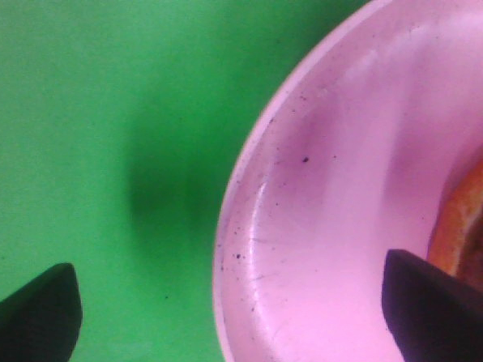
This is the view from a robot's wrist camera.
Operator: How far is the burger at (459, 223) beyond where the jaws currently end, along the gripper axis? Give it in millimetres. Answer in JSON.
Robot: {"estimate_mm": 34}
Operator: Please give the horizontal and the vertical move that line up the jaws with the burger at (459, 223). Give it in millimetres. Answer in JSON. Count right and up as positive.
Robot: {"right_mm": 89, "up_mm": 2}
